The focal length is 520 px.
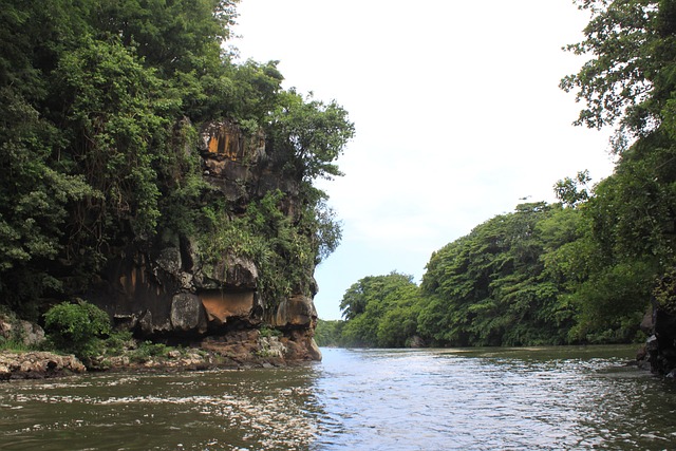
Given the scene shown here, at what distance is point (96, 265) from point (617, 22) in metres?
23.1

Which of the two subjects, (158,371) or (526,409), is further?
(158,371)

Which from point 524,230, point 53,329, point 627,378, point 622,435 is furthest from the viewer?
point 524,230

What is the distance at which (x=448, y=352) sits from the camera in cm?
4344

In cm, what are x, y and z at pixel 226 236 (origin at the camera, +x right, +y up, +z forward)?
(-585, -55, 2731)

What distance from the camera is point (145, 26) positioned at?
26.6m

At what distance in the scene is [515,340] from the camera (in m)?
52.4

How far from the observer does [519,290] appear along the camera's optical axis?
51625 mm

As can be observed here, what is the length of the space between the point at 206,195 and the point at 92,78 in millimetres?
8963

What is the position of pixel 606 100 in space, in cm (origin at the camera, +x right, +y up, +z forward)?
(1025, 475, 1983)

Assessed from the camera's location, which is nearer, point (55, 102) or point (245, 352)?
point (55, 102)

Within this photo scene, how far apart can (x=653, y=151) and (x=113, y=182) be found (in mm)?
20015

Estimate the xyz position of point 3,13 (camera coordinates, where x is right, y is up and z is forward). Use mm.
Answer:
(-11410, 7246, 17750)

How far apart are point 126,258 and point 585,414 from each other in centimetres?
2151

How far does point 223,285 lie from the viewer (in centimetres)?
2642

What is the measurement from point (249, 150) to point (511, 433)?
25.7 m

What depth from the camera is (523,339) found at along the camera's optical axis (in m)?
51.3

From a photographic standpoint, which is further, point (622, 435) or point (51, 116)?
point (51, 116)

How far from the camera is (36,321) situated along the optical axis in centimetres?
1998

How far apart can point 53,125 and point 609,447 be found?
2184 centimetres

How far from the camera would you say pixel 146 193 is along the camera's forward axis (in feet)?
71.1

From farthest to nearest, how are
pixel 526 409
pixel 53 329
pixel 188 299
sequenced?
pixel 188 299
pixel 53 329
pixel 526 409

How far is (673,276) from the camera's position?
1323cm
